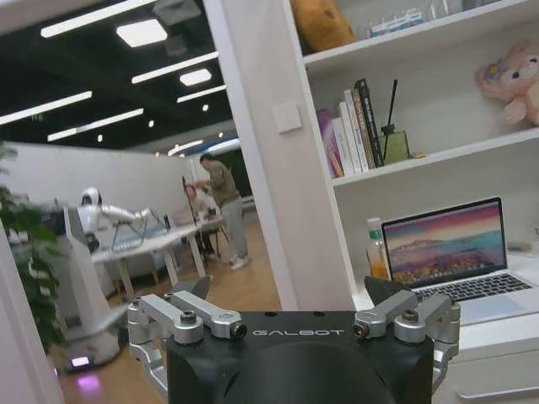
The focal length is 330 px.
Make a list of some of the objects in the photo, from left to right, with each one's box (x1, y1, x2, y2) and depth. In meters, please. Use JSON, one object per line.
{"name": "green potted plant", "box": [0, 142, 65, 354], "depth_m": 1.879}
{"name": "white humanoid robot", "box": [78, 188, 164, 252], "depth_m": 2.831}
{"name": "white table", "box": [92, 225, 205, 300], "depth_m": 3.294}
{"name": "brown plush toy", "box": [291, 0, 356, 52], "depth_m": 0.872}
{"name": "book", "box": [317, 109, 344, 178], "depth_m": 0.961}
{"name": "book", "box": [332, 118, 355, 176], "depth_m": 0.968}
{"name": "book", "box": [339, 102, 362, 173], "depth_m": 0.945}
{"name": "book", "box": [344, 90, 369, 172], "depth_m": 0.942}
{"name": "book", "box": [352, 88, 376, 169], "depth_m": 0.939}
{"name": "book", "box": [355, 78, 384, 167], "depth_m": 0.934}
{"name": "white table", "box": [355, 255, 539, 404], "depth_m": 0.617}
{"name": "green glass diffuser bottle", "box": [379, 79, 411, 165], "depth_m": 1.006}
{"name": "silver laptop", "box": [382, 197, 539, 325], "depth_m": 0.853}
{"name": "pink teddy bear", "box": [477, 40, 539, 125], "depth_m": 0.991}

